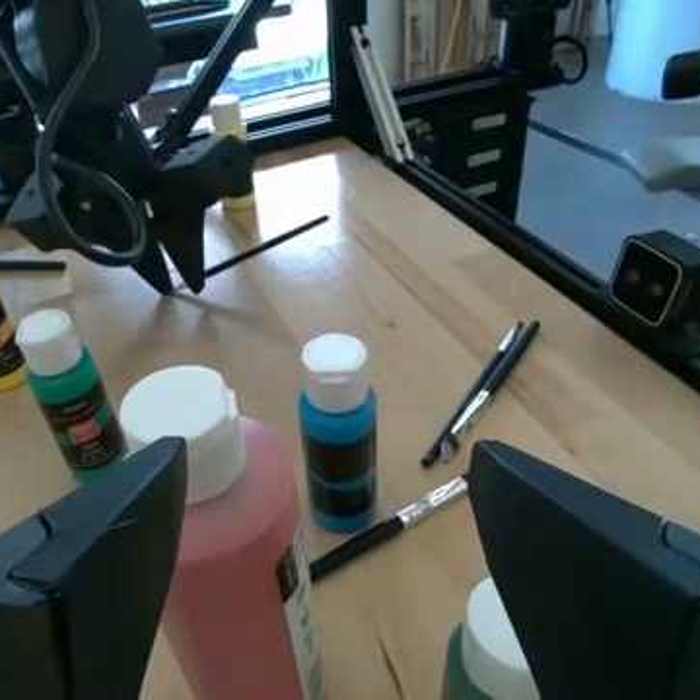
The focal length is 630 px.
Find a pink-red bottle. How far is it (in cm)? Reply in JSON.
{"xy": [238, 623], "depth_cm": 16.4}
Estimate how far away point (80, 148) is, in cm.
39.0
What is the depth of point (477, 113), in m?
0.757
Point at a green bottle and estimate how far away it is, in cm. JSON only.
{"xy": [65, 382], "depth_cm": 30.5}
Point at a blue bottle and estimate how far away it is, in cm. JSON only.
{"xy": [337, 397], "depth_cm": 25.5}
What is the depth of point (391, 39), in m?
3.287
